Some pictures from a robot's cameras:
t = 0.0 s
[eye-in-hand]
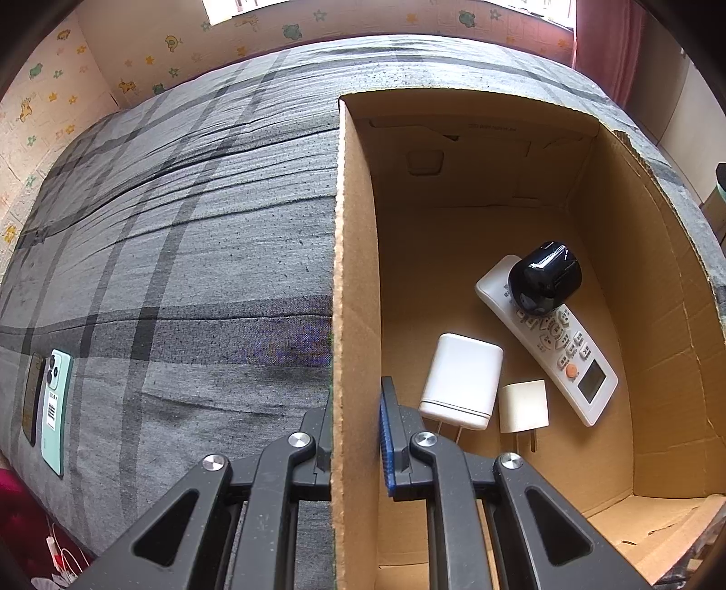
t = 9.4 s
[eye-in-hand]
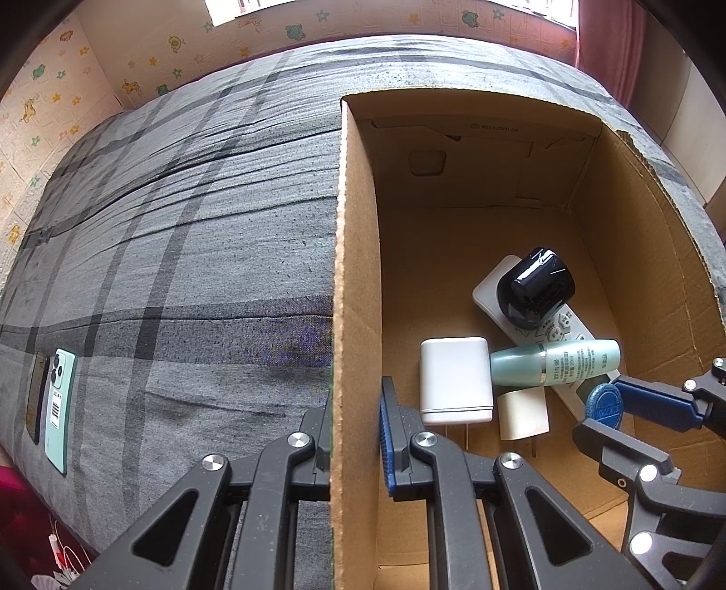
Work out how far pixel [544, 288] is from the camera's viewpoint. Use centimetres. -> 12.8 cm, roughly.
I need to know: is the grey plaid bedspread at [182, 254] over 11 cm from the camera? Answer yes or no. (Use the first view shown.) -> yes
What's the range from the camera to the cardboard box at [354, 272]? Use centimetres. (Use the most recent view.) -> Roughly 9.7 cm from the viewpoint.
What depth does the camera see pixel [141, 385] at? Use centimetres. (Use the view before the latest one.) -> I'd say 18.9 cm.
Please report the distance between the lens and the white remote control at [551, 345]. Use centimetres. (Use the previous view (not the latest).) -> 15.2 cm, roughly.
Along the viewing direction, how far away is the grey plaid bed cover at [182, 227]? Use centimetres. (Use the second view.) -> Roughly 27.0 cm.
